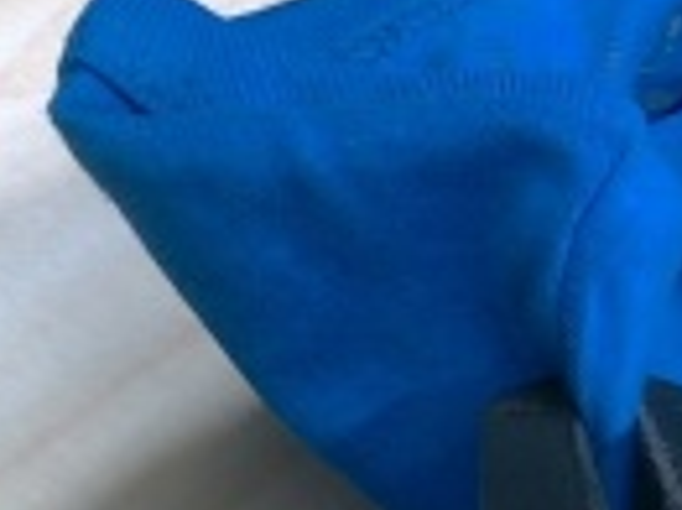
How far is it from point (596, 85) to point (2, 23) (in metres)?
0.13

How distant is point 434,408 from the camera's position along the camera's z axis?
12.5 centimetres

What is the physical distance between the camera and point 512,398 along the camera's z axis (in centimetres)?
10.9

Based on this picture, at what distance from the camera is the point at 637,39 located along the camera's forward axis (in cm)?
15.7

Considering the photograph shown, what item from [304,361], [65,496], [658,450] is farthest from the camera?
[65,496]

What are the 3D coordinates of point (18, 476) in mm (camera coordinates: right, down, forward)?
(-46, 32, 168)

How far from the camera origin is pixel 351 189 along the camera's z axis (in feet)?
0.36

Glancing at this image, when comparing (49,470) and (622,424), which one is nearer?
(622,424)

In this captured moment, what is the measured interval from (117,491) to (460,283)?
7.8 cm

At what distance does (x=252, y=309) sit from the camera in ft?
0.40

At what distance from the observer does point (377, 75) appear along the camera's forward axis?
118mm

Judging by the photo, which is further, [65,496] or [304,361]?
[65,496]

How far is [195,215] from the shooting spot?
0.11 m

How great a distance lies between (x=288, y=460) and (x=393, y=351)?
63 millimetres

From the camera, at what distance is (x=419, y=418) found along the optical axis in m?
0.13

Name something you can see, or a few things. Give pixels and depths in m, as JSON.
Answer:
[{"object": "pinched blue fabric", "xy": [434, 184], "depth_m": 0.110}]

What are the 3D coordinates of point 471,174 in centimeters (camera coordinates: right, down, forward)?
(1.3, -0.7, 10.9)
